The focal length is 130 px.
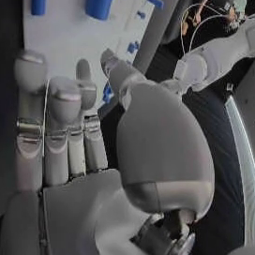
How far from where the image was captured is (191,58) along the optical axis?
0.349 meters

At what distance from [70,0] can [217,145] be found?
6.654ft

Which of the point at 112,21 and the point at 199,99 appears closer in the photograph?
the point at 112,21

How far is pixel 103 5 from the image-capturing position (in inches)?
4.63

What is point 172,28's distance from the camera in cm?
126.1

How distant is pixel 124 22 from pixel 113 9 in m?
0.058

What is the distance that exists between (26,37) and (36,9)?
0.033m

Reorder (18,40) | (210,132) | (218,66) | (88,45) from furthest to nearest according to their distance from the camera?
1. (210,132)
2. (218,66)
3. (88,45)
4. (18,40)

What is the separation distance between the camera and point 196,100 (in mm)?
1942

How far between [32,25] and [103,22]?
0.127m

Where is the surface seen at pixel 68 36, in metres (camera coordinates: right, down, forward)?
(-0.078, -0.097, 0.136)

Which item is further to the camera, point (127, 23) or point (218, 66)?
point (218, 66)

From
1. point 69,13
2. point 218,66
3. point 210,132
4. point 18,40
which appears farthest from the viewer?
point 210,132

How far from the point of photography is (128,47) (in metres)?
0.312

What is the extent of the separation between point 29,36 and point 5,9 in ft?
0.118

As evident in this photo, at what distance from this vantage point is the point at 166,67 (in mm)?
2008

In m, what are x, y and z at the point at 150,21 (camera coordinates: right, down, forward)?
(0.091, -0.290, 0.371)

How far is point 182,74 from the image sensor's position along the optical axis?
14.03 inches

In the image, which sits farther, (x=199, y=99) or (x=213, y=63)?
(x=199, y=99)

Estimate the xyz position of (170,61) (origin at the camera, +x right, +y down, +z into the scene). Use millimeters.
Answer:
(855, -983, 2238)

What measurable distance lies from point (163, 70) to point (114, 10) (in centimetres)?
188.1

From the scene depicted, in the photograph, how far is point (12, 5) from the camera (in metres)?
0.056

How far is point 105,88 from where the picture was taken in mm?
348
